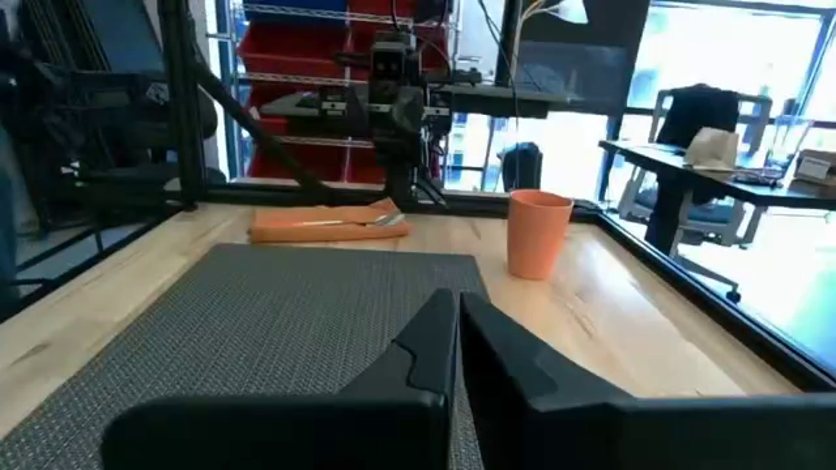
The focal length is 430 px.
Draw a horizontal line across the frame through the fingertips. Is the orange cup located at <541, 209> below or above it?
Above
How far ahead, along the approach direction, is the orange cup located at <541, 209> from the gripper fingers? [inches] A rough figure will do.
15 in
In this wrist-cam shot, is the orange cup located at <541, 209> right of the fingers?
Yes
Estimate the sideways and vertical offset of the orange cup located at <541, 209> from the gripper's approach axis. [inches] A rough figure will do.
5 in to the right and 4 in down
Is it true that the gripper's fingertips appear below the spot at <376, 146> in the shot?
Yes
